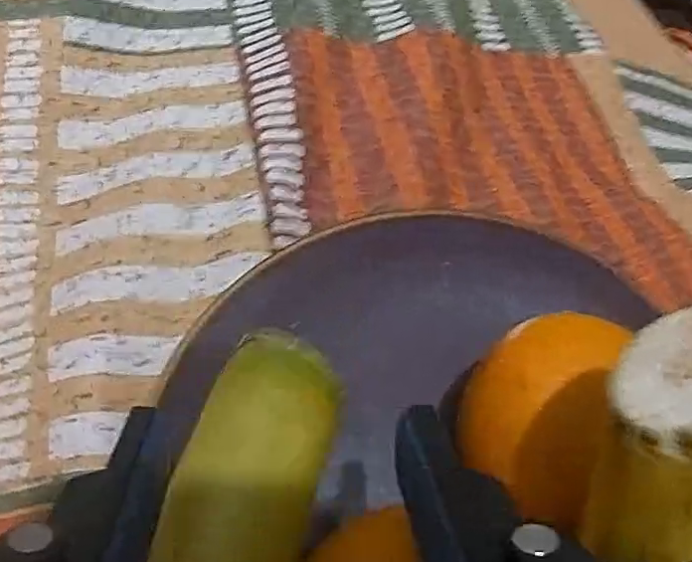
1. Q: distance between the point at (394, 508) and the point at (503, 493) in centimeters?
4.5 cm
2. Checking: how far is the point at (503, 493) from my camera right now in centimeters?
9.0 cm
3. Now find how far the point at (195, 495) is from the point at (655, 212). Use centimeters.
23.5 cm
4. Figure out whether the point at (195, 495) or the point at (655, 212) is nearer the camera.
The point at (195, 495)
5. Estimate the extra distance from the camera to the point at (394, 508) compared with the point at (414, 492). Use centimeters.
3.0 cm
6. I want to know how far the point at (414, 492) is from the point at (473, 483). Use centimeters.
1.2 cm
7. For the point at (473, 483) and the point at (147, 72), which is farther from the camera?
The point at (147, 72)
